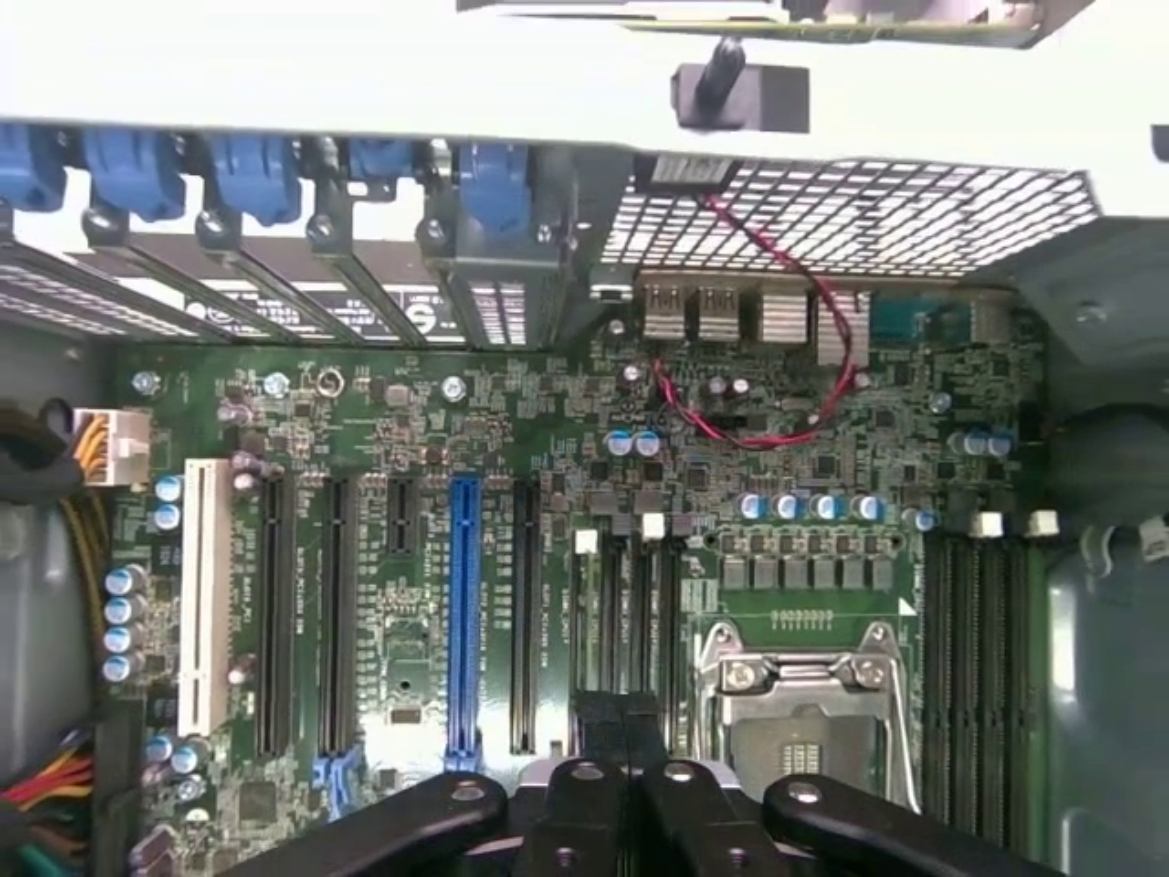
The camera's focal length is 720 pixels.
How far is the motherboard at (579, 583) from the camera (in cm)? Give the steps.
Actual size ≈ 30.8 cm
Edges: (124, 602), (1027, 566)
Apparent size = √((1027 - 124)² + (602 - 566)²) = 904 px
Distance = focal length · actual size / apparent size = 720 · 30.8 / 904 = 24.5 cm
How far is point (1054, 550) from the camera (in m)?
0.257
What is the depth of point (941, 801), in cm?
25.1
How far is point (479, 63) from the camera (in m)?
0.095
